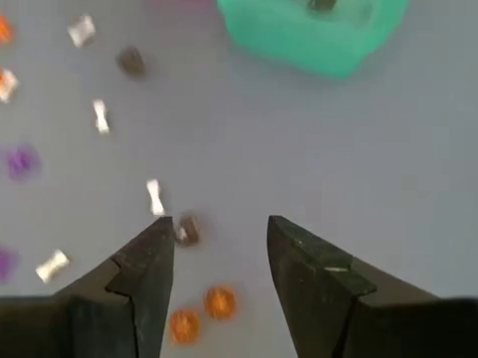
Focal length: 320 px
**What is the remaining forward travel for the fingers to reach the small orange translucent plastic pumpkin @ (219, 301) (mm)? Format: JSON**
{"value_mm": 87}

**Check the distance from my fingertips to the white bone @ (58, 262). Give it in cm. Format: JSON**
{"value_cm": 18.6}

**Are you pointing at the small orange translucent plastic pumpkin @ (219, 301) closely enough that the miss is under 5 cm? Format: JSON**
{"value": false}

